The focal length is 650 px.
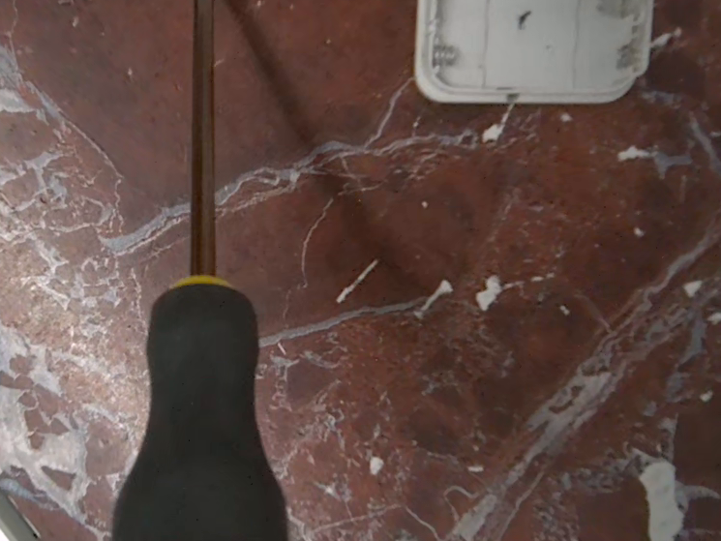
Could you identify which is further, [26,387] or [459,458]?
[459,458]

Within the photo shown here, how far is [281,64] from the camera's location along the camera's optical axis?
0.181 m

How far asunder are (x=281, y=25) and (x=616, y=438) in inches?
5.59

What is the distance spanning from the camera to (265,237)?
0.609 feet

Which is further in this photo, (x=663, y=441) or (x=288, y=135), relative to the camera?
(x=663, y=441)

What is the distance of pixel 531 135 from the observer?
19.4 centimetres

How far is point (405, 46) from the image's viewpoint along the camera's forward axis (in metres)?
0.186

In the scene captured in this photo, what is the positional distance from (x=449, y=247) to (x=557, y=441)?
60mm

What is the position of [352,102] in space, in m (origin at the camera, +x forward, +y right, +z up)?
(0.185, -0.004, 0.043)

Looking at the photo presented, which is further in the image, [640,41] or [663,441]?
[663,441]

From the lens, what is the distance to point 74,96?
17.3 centimetres

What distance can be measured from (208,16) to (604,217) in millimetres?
117

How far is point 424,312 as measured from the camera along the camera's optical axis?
19.5 cm

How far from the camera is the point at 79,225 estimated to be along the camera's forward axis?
0.581ft

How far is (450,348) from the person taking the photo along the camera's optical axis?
197 mm

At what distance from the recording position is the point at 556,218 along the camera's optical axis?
197 mm

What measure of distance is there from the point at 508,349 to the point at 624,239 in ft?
0.134

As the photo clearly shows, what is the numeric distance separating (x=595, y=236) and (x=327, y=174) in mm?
74

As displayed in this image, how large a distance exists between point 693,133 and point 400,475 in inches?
4.57

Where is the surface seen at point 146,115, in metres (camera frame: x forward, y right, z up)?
(0.177, -0.061, 0.041)

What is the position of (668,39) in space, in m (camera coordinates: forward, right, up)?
(0.196, 0.076, 0.056)
